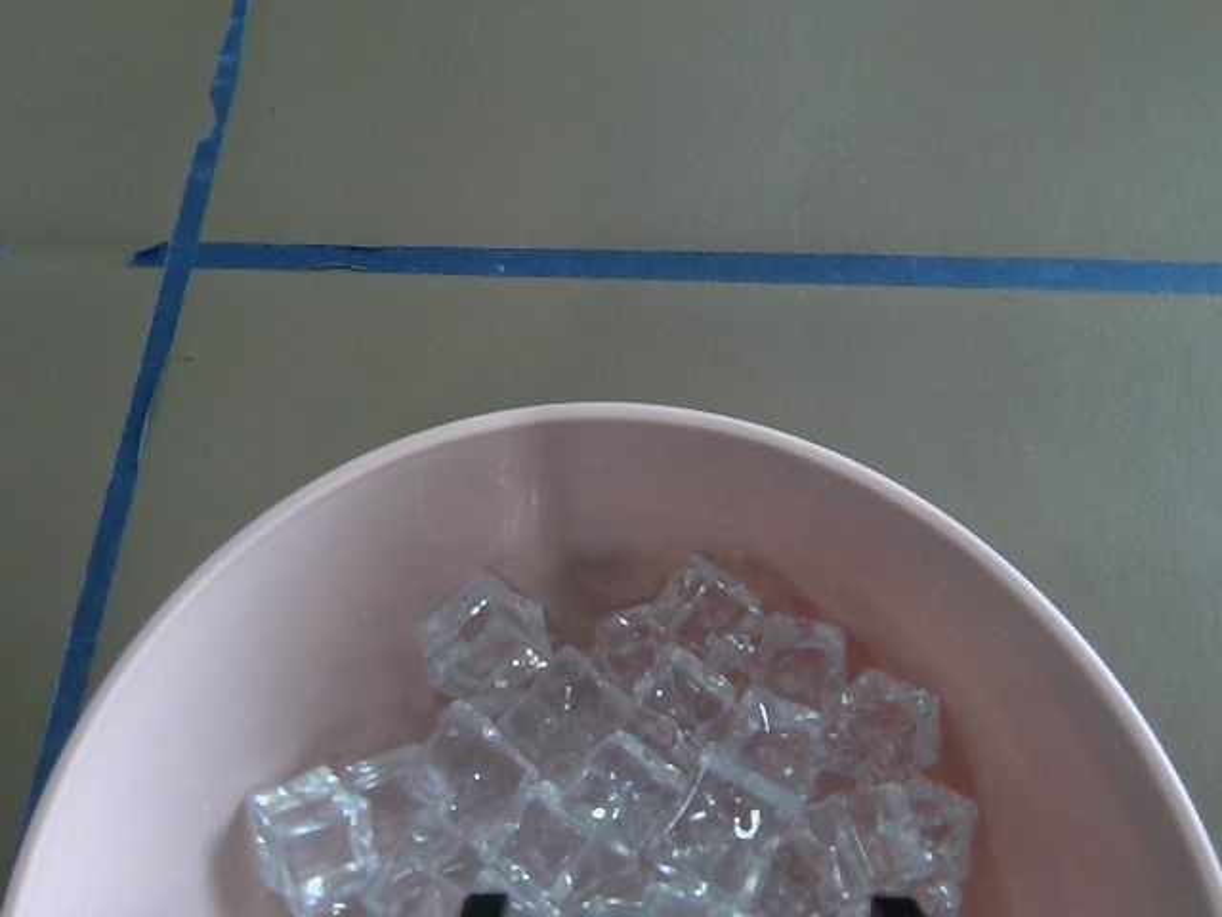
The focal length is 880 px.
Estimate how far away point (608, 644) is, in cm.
21.1
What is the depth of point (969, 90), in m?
0.278
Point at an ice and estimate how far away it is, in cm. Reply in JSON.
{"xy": [312, 830], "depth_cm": 20.0}
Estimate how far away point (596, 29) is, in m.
0.303
